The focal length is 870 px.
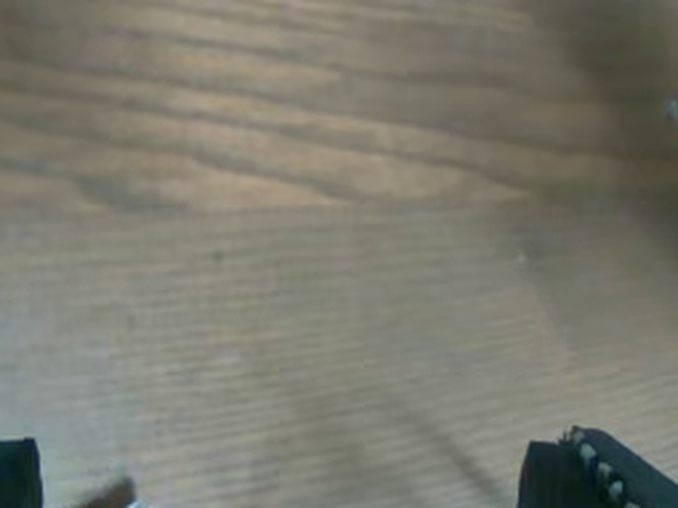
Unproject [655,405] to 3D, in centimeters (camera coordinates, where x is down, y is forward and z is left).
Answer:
(7.0, 42.2, -14.8)

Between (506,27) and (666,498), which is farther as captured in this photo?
(506,27)

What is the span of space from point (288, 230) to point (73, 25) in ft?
0.350

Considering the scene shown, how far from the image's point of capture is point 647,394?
0.420 meters

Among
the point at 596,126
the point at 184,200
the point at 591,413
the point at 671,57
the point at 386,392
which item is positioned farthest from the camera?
the point at 671,57

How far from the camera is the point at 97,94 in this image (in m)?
0.288

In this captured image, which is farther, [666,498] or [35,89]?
[35,89]

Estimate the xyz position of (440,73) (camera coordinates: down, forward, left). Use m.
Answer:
(-0.079, 0.375, -0.044)

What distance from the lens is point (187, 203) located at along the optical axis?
0.992 feet

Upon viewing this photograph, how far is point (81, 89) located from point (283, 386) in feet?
0.415

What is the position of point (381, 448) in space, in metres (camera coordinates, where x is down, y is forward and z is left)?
(0.072, 0.334, -0.015)

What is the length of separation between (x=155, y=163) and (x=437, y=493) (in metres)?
0.167

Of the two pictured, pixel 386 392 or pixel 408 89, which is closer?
pixel 386 392

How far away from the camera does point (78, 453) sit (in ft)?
0.891

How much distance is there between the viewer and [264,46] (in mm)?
328

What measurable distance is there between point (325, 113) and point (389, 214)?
0.158 feet

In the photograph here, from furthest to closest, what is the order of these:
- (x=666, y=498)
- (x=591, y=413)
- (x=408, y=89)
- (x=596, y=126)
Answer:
(x=596, y=126) → (x=591, y=413) → (x=408, y=89) → (x=666, y=498)

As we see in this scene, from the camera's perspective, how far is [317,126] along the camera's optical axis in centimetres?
33.7

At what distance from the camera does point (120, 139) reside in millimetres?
291

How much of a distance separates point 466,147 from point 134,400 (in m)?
0.181

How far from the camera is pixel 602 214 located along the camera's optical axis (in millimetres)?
421

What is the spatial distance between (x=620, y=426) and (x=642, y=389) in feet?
0.077

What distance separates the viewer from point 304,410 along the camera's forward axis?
0.318 m
